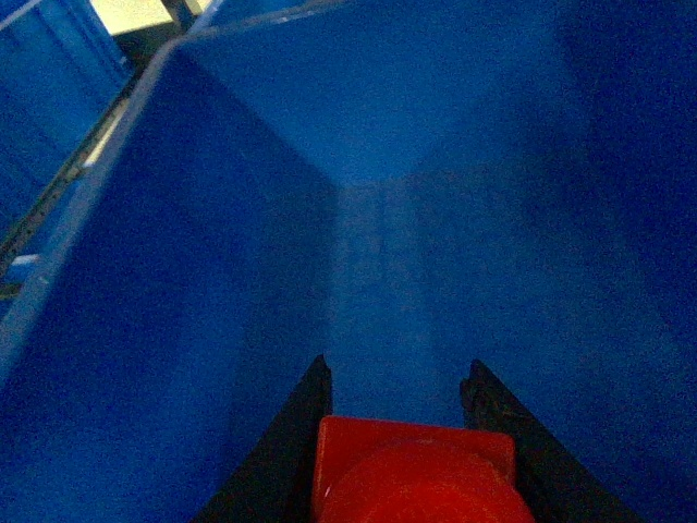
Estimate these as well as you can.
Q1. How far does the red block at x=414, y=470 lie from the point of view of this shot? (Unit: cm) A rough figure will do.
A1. 7 cm

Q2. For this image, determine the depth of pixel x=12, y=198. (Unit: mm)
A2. 549 mm

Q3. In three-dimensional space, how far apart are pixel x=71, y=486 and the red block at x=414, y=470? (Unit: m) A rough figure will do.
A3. 0.19 m

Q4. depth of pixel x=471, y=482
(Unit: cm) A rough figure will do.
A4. 7 cm

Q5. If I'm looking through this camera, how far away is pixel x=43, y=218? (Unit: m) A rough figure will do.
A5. 0.59 m

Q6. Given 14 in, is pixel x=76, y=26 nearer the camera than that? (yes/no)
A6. No

